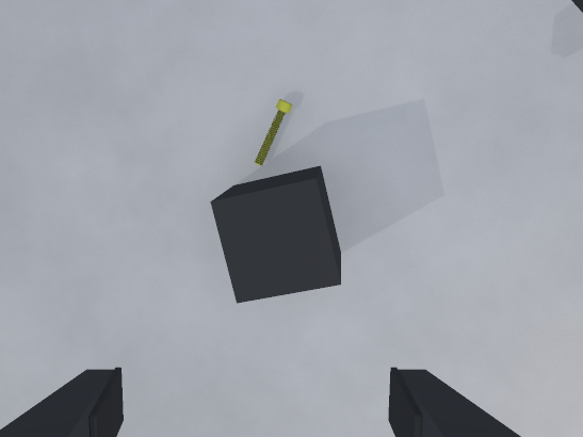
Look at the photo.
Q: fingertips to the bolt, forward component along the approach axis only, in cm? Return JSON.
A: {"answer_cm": 13.6}
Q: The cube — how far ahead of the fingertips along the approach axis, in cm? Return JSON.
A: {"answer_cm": 9.2}
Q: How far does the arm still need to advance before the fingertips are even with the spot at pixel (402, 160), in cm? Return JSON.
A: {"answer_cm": 13.1}
